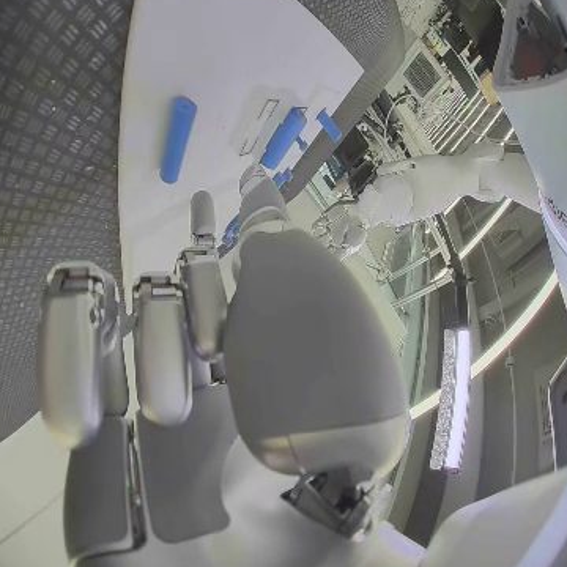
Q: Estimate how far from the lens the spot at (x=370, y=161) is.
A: 67.3 in
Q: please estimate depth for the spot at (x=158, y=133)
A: 4.0 in
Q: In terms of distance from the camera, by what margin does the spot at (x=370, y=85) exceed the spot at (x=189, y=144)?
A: 10.4 in
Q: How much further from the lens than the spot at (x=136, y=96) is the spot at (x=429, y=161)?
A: 12.9 in
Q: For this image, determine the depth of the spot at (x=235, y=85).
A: 4.8 in
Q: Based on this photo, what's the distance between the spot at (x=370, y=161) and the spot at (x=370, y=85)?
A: 59.7 in
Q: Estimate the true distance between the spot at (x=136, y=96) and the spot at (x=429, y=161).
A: 21.5 in
